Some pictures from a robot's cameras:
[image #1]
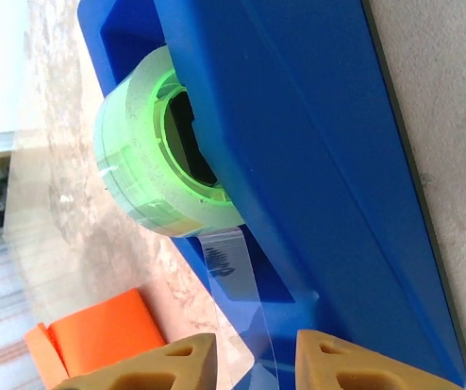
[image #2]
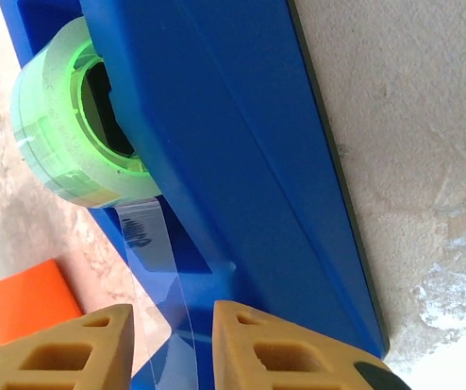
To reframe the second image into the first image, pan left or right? left
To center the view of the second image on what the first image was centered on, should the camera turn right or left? left
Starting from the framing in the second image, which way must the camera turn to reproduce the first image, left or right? left
